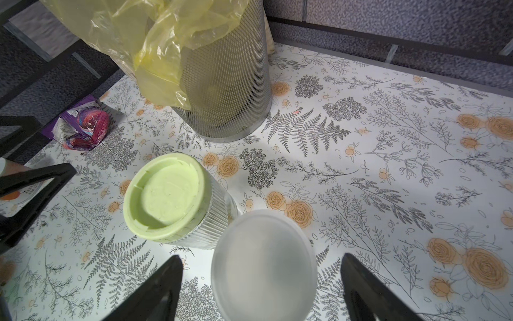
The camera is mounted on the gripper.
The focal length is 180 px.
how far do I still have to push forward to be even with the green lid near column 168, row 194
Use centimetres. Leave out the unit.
8.0
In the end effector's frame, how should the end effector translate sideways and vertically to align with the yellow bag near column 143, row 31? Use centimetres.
9.8 left; 11.2 up
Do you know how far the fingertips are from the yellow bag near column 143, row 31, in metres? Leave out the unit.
0.188
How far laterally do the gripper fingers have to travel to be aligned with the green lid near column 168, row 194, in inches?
3.5 left
